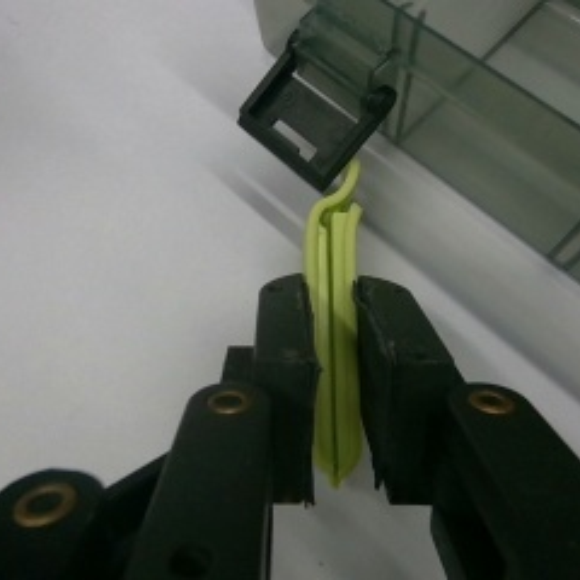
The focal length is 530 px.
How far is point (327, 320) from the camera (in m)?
0.089
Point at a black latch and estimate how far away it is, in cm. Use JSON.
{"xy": [286, 107], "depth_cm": 10.7}
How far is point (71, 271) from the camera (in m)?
0.130
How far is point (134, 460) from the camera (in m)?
0.114
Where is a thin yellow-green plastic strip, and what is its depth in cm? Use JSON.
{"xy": [334, 213], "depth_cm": 9.1}
